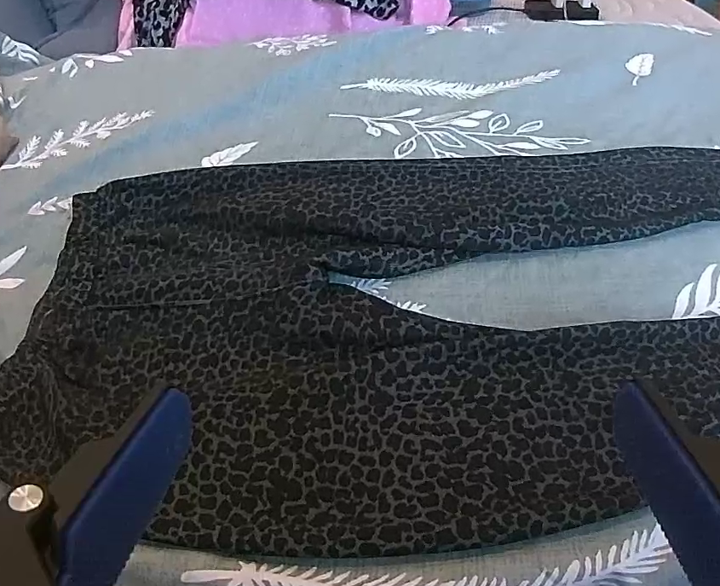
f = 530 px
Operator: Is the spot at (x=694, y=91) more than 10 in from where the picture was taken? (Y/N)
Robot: Y
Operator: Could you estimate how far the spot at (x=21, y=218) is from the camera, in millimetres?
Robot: Depth: 550 mm.
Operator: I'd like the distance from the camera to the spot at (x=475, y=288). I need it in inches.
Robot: That's 17.3 in.
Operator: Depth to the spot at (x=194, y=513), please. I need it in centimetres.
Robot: Maybe 30.5 cm.
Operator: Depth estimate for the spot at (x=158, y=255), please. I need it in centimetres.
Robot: Approximately 46.6 cm.
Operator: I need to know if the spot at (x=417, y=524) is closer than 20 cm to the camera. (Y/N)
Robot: N
